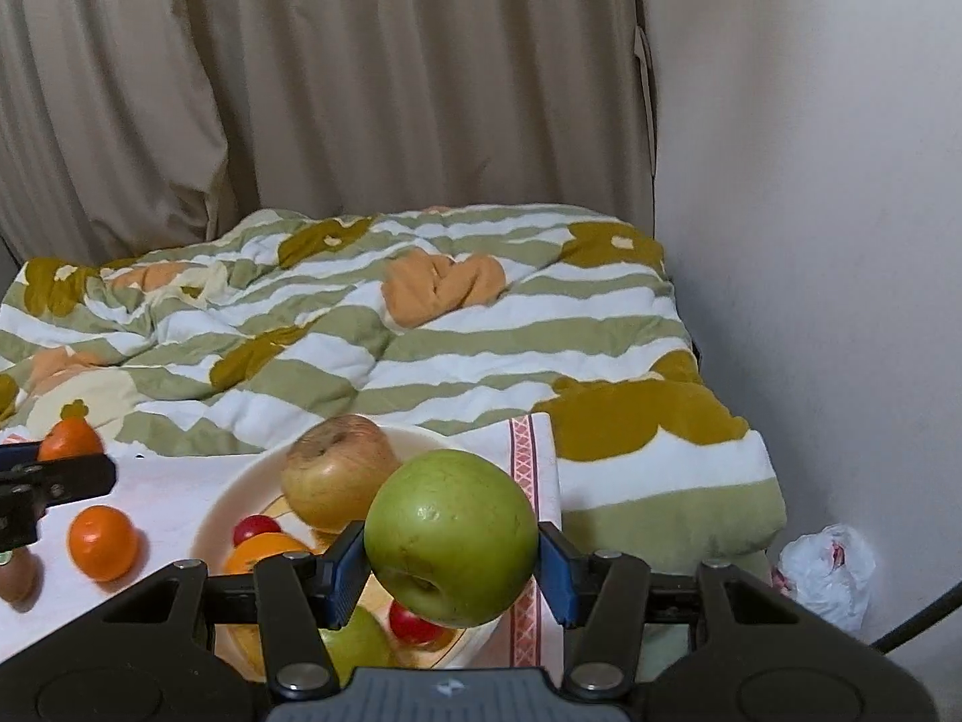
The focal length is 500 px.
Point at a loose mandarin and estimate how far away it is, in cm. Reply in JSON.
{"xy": [103, 542], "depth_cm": 27.9}
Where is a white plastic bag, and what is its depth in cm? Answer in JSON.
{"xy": [827, 578], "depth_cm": 46.2}
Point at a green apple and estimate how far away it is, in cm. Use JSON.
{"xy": [452, 534], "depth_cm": 11.4}
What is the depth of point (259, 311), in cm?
91.7
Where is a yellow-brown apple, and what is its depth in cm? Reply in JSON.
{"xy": [338, 470], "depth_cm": 26.8}
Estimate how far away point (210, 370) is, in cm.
77.7
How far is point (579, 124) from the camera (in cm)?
113.8
